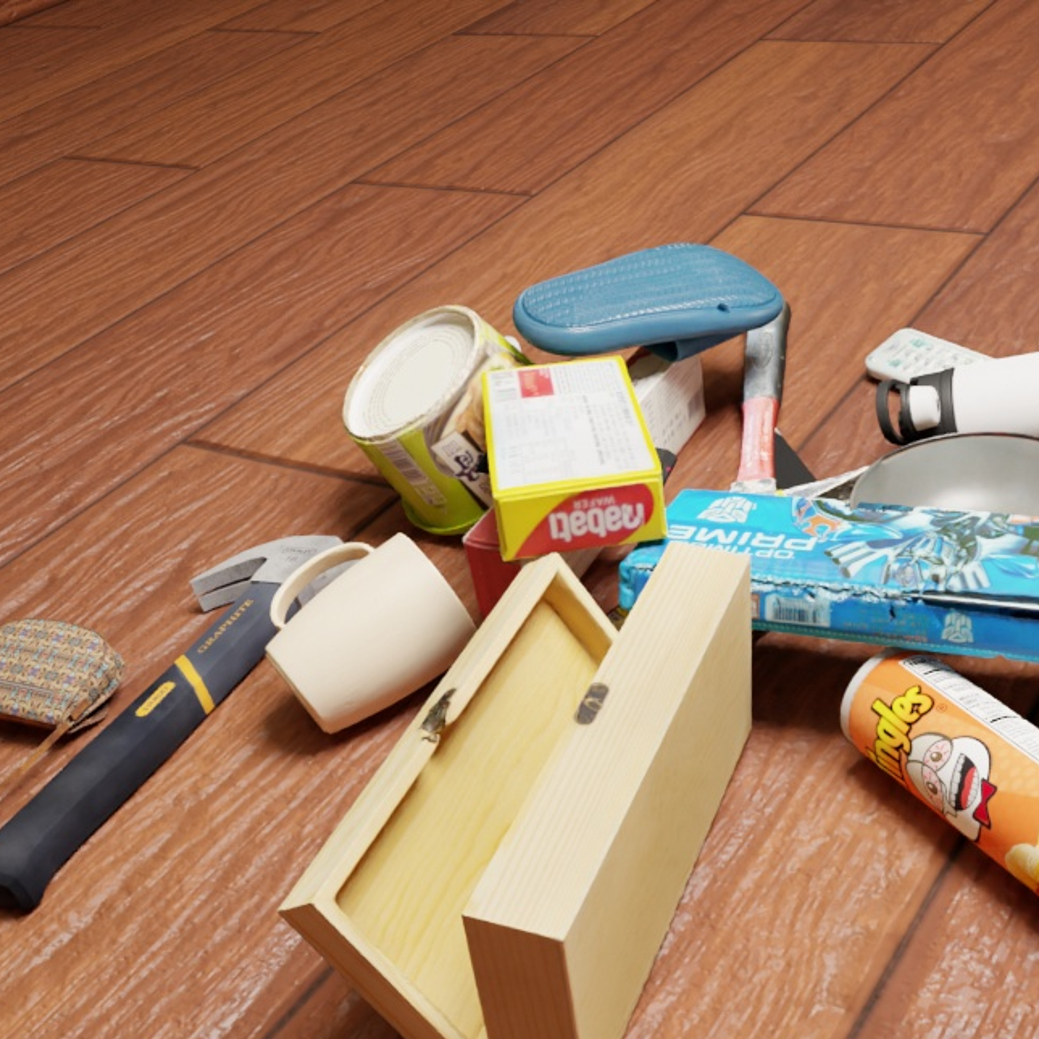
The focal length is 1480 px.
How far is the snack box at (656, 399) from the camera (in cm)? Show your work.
Opposite edges: (702, 367), (476, 606)
True span across the view ~ 22.0 cm
Span in the image = sqrt((702 - 476)**2 + (606 - 367)**2) = 329 px
Distance from the camera = focal length * true span / span in the image = 1480 * 22.0 / 329 = 99.0 cm
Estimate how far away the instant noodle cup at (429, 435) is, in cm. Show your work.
Opposite edges: (471, 308), (413, 525)
True span across the view ~ 15.3 cm
Span in the image = sqrt((471 - 413)**2 + (525 - 308)**2) = 225 px
Distance from the camera = focal length * true span / span in the image = 1480 * 15.3 / 225 = 100.6 cm
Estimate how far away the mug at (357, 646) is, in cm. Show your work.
Opposite edges: (284, 679), (439, 570)
True span across the view ~ 11.2 cm
Span in the image = sqrt((439 - 284)**2 + (679 - 570)**2) = 189 px
Distance from the camera = focal length * true span / span in the image = 1480 * 11.2 / 189 = 87.7 cm
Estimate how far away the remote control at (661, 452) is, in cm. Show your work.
Opposite edges: (482, 457), (678, 463)
True span across the view ~ 12.2 cm
Span in the image = sqrt((678 - 482)**2 + (463 - 457)**2) = 196 px
Distance from the camera = focal length * true span / span in the image = 1480 * 12.2 / 196 = 92.1 cm
